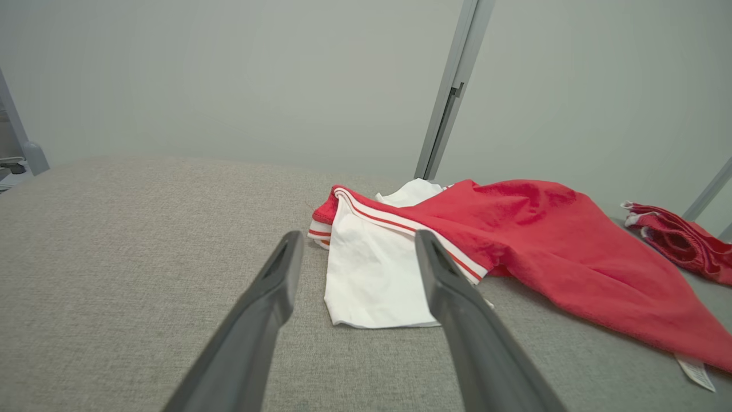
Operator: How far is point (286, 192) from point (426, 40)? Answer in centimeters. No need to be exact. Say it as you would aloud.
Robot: Fifty centimetres.
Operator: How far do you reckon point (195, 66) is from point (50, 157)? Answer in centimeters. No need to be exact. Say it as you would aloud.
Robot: Forty-five centimetres.
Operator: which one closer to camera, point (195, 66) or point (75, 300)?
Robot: Point (75, 300).
